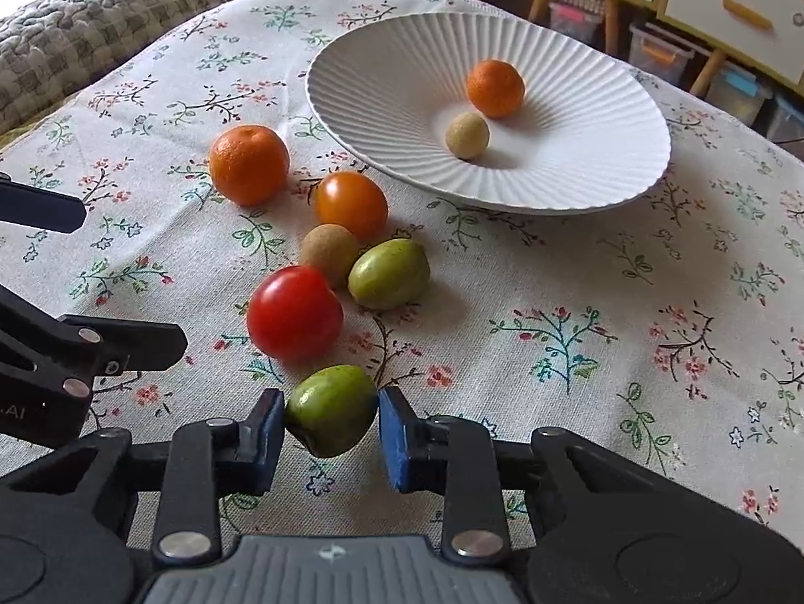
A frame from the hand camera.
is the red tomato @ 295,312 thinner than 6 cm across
Yes
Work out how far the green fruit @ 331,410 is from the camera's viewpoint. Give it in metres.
About 0.134 m
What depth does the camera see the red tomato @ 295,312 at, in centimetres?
About 18.0 cm
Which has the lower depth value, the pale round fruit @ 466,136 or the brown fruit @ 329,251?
The brown fruit
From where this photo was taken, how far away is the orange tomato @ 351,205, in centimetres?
About 21.9 cm
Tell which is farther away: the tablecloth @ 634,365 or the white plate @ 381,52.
The white plate
